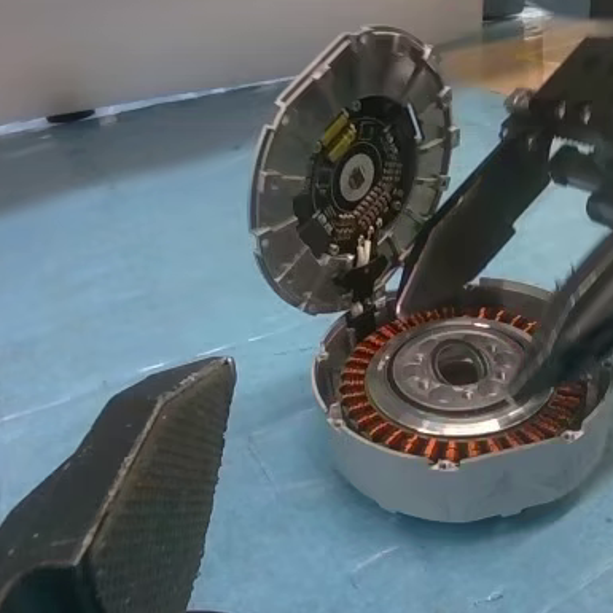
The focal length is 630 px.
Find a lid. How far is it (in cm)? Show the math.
Pixel: (352, 161)
Edge pixels: (271, 285), (426, 46)
Span in the image = √((426 - 271)² + (285 - 46)²) = 285 px
Real span ≈ 9.0 cm
Depth = focal length · real span / span in the image = 630 · 9.0 / 285 = 19.9 cm
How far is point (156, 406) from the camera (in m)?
0.079
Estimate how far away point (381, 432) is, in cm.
18.0
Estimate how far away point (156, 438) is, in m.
0.075
